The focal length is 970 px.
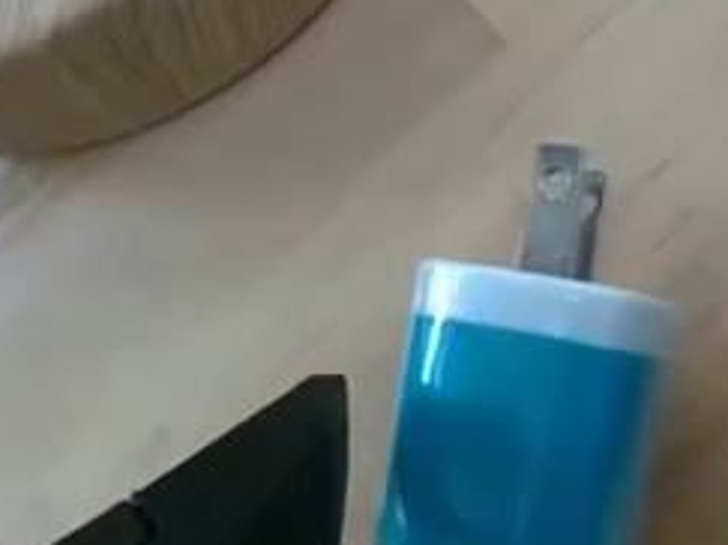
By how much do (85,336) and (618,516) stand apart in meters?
0.090

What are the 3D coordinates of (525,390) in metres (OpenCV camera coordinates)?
(0.018, 0.013, 0.107)

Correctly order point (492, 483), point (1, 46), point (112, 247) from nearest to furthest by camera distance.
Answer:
point (492, 483), point (1, 46), point (112, 247)

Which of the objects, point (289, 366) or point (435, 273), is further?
point (289, 366)

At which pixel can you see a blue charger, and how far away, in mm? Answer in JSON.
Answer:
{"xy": [522, 429], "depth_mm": 107}

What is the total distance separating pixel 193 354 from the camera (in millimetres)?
153

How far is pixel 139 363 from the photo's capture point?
156 mm

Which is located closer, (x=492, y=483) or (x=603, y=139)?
(x=492, y=483)

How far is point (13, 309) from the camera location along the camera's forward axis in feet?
0.539

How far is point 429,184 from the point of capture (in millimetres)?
144

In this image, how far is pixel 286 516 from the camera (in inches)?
3.23

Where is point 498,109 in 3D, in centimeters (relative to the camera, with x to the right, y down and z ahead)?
(2.0, -2.4, 14.1)

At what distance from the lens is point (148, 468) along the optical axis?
154 millimetres

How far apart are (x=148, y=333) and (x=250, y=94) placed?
40 millimetres

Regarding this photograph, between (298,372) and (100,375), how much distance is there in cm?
3.3

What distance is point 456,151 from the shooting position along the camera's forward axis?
14.3 cm

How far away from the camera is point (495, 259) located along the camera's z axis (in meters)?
0.140

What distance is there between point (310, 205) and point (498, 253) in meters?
0.030
